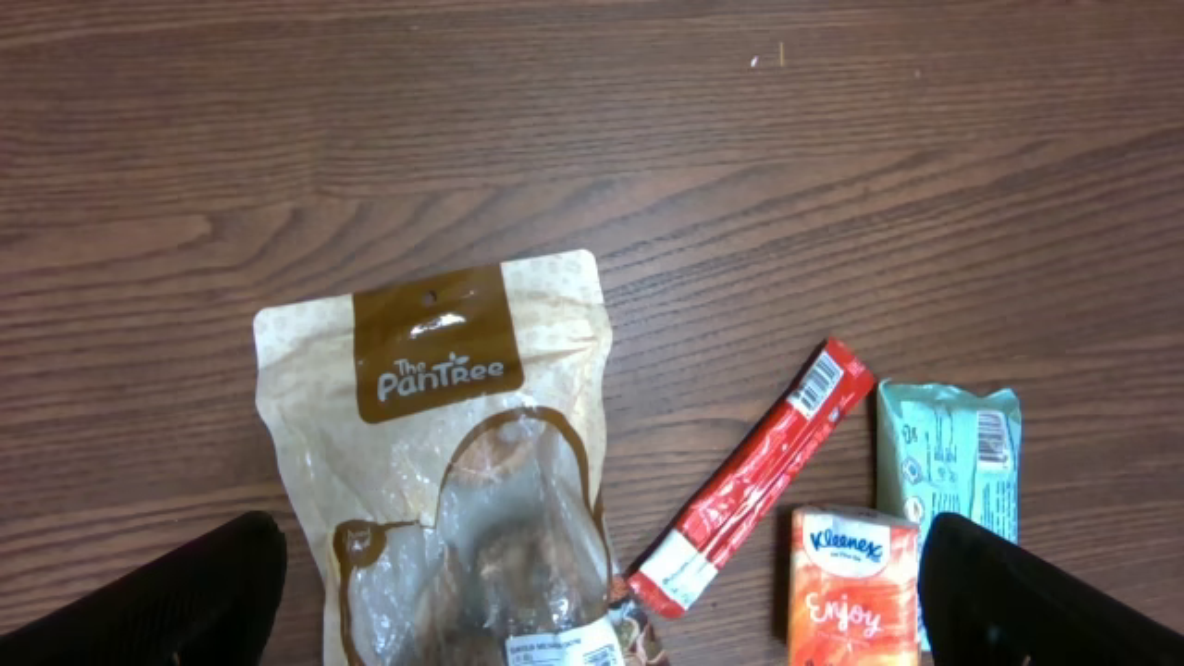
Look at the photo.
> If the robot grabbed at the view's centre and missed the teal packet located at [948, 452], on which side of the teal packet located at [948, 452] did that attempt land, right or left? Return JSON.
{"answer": "left"}
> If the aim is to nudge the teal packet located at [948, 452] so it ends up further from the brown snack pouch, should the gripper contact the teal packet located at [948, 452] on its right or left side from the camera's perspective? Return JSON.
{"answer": "left"}
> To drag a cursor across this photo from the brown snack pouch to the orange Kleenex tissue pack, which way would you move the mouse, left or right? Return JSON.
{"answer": "right"}
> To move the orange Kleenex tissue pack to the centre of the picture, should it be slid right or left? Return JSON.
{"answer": "left"}
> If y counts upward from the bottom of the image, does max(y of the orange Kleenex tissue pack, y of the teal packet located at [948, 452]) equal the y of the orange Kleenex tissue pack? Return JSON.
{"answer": "no"}
